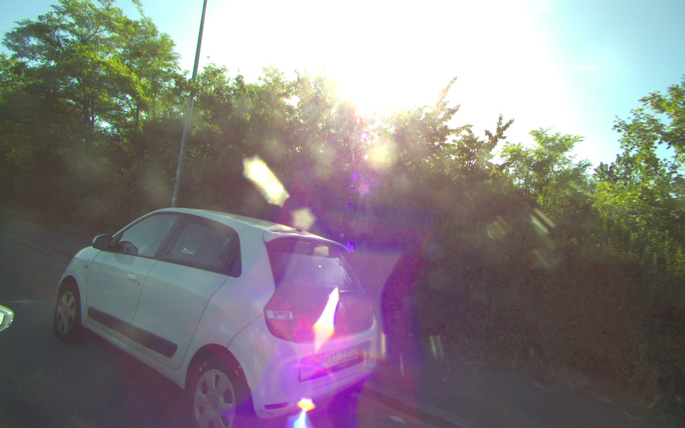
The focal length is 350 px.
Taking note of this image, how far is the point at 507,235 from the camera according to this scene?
5.63 m

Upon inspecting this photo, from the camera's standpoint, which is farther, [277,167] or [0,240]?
[0,240]

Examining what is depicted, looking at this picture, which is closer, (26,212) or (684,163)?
(684,163)

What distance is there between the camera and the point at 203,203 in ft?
29.4

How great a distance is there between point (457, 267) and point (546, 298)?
1.21 m

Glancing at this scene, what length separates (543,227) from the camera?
6.04m

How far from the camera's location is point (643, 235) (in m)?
5.04

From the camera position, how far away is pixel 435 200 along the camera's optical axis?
7.51 meters

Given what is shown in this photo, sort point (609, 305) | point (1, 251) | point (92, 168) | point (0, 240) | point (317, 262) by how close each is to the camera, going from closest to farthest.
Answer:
point (317, 262), point (609, 305), point (1, 251), point (0, 240), point (92, 168)

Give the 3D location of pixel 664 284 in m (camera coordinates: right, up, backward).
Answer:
(3.69, -0.68, -4.05)

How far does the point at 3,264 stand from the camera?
276 inches

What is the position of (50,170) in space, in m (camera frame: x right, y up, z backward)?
(-13.40, 2.32, -16.05)

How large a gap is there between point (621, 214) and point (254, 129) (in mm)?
8793

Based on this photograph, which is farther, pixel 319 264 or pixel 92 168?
pixel 92 168

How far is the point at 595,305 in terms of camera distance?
14.4 feet

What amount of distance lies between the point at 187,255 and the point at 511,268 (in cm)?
430

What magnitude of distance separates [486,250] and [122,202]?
10.9 meters

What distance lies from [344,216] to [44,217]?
1357 cm

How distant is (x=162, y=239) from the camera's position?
3.05 metres

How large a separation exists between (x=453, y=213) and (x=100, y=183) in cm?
1233

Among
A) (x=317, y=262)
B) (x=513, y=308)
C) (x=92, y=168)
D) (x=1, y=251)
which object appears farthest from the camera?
(x=92, y=168)

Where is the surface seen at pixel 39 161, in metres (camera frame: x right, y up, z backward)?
(-13.83, 2.71, -15.99)

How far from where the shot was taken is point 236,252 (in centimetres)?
265
